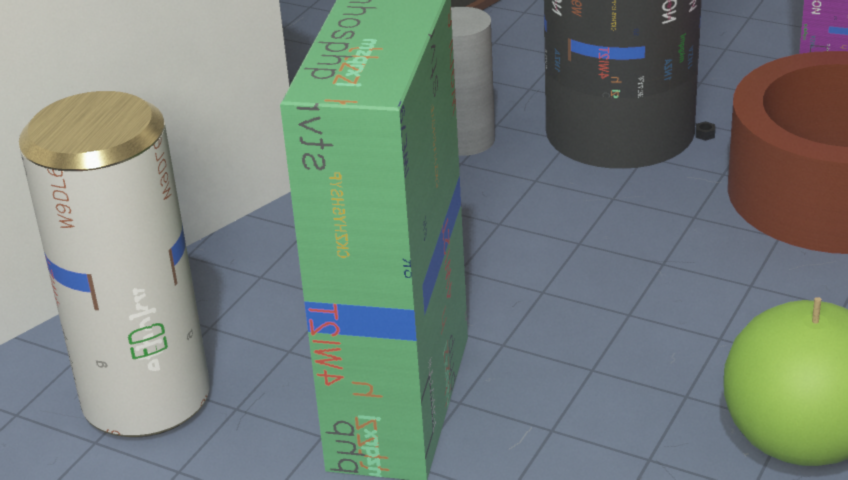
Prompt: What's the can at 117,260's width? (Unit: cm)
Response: about 5.2 centimeters

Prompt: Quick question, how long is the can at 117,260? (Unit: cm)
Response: about 13.9 centimeters

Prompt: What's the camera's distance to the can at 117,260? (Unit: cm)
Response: about 57.9 centimeters

